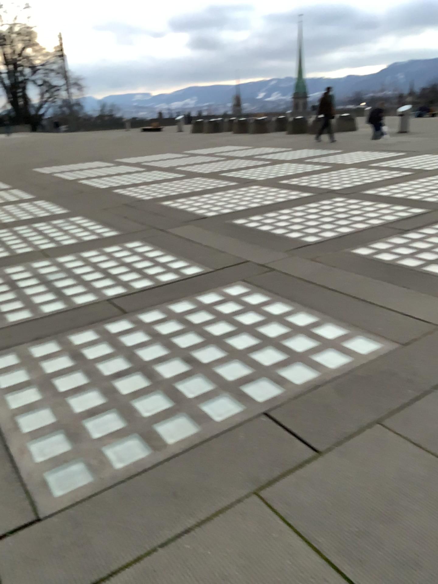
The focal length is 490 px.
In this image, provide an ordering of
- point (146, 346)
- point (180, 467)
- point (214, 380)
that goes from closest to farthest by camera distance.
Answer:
point (180, 467), point (214, 380), point (146, 346)

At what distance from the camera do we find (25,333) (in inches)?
140

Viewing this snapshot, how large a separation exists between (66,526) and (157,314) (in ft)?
6.57

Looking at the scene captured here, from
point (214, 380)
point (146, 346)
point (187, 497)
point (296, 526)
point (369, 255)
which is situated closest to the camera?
point (296, 526)

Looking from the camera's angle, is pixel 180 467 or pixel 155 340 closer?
pixel 180 467

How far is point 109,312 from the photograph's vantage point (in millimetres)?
3836

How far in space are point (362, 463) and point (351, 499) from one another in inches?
8.8

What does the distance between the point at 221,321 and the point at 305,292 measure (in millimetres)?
859

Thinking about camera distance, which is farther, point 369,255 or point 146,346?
point 369,255

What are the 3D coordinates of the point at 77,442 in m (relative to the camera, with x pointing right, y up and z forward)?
(-0.67, -0.75, 2.32)

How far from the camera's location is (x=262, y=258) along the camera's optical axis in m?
4.98

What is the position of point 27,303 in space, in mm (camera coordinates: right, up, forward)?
(-1615, -151, 4125)

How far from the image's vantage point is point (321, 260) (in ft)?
15.8

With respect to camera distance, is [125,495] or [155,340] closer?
[125,495]

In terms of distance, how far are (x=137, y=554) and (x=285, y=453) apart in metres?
0.76

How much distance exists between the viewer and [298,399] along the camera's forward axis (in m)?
2.56

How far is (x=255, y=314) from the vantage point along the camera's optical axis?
362 cm

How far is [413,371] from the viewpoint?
271 centimetres

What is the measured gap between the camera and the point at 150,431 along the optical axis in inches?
93.0

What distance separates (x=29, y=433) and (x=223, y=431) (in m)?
0.97

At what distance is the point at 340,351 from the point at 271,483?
4.03 feet

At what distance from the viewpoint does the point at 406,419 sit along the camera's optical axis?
91.2 inches

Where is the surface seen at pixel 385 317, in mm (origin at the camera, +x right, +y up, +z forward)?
(1184, -223, 3441)
